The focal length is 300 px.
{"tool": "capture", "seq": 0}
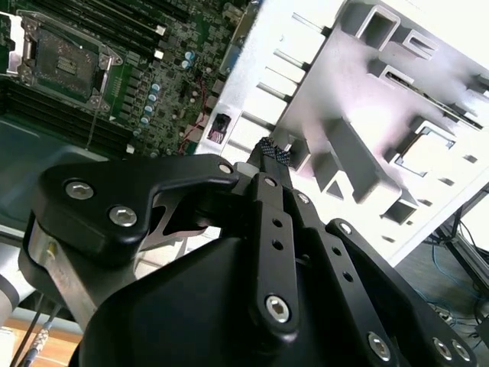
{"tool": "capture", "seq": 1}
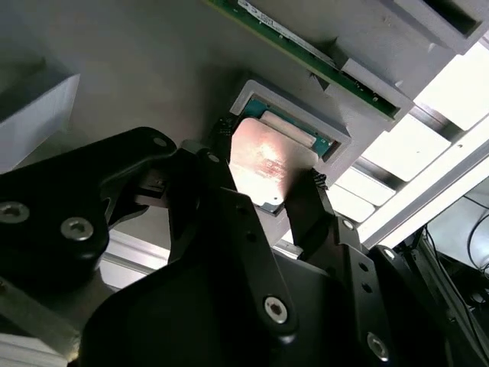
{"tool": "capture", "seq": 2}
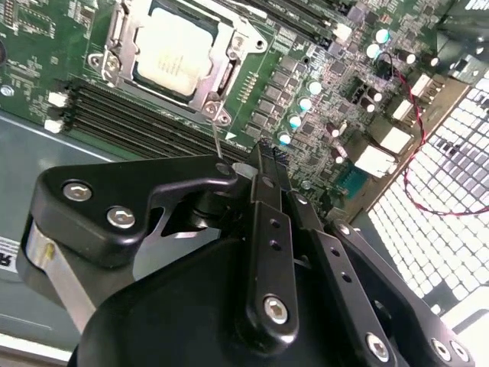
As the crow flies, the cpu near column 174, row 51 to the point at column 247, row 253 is 15.5cm.
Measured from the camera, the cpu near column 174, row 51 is 18.9cm away.
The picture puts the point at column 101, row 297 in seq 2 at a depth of 6.4cm.
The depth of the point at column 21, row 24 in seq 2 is 19.0cm.
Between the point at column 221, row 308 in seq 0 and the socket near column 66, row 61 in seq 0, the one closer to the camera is the point at column 221, row 308 in seq 0.
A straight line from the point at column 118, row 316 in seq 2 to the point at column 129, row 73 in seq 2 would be 18.0cm long.
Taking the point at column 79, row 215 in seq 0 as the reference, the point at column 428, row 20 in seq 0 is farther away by 23.1cm.
